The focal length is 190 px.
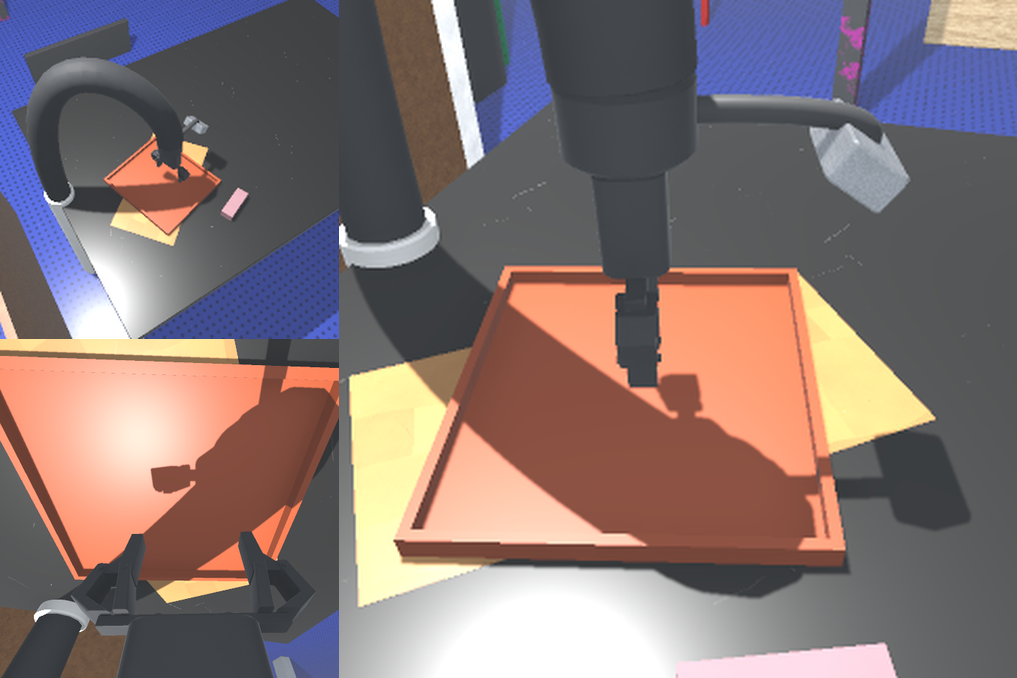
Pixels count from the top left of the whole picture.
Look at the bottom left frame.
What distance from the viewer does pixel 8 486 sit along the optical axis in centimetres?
22.3

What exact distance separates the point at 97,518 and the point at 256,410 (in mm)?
203

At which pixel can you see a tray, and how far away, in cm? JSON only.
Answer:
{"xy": [162, 454], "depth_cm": 18.1}

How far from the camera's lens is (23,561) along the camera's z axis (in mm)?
298

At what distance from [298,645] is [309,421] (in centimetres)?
275.6

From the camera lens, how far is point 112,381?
152 mm

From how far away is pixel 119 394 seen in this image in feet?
0.515

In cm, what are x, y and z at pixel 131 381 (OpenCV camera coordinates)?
(-2.9, -9.9, 15.1)

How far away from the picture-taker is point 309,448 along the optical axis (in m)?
0.161

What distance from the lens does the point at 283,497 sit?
0.641 ft

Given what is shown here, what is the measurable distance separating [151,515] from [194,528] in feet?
0.180

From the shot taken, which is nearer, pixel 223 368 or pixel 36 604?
pixel 223 368

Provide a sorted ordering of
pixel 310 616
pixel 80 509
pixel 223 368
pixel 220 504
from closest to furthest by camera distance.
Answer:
pixel 223 368, pixel 220 504, pixel 80 509, pixel 310 616

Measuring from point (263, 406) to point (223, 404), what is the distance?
0.111 feet

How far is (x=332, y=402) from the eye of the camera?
0.442 ft

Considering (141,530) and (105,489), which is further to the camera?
(141,530)

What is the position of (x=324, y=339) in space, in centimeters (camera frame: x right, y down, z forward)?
(11.3, -12.2, 12.4)

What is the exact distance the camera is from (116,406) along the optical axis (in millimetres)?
162
